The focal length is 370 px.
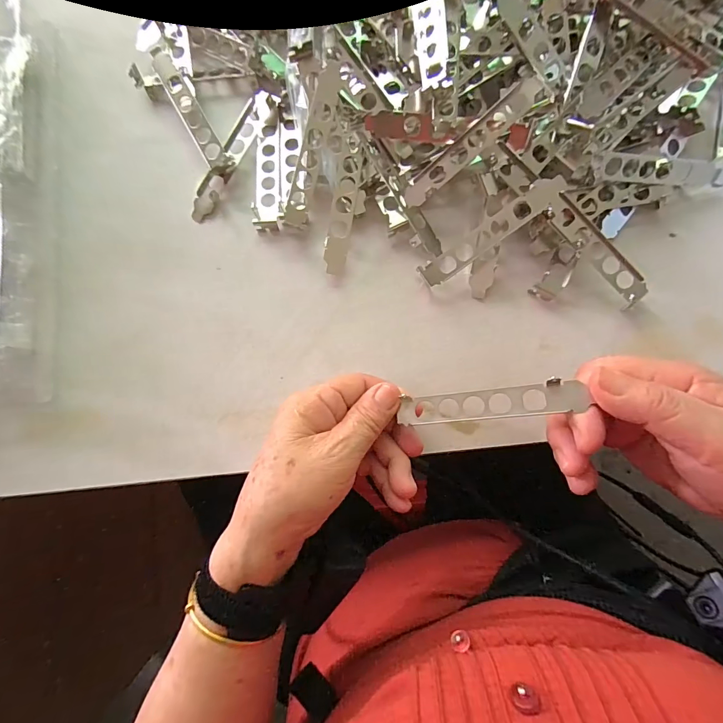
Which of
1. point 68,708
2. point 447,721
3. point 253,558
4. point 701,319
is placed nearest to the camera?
point 447,721

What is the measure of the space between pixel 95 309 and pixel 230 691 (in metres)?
0.288

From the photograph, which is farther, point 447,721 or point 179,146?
point 179,146

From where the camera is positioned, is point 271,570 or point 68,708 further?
point 68,708

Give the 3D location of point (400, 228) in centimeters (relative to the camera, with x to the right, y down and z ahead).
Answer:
(3.1, -10.7, 29.8)

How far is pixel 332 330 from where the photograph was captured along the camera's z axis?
29.8 centimetres

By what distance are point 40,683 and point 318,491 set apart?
590 millimetres

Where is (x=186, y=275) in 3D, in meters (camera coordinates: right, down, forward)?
(-0.144, -0.071, 0.304)

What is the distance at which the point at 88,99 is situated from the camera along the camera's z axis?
325 mm

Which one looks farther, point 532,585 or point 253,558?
point 532,585

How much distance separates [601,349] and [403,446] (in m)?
0.178

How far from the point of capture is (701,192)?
30.0 cm

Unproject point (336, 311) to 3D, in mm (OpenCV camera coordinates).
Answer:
(-20, -41, 299)

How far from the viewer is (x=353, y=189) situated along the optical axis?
11.41 inches

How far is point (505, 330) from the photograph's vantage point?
0.966ft

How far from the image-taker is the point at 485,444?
0.931 feet

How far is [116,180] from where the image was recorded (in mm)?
311

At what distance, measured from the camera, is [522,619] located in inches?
10.01

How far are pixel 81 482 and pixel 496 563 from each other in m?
0.356

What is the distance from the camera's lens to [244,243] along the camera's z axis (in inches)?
12.02

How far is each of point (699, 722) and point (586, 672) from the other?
0.041 meters

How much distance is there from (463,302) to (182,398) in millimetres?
238

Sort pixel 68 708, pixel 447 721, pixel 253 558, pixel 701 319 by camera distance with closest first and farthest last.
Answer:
pixel 447 721, pixel 253 558, pixel 701 319, pixel 68 708
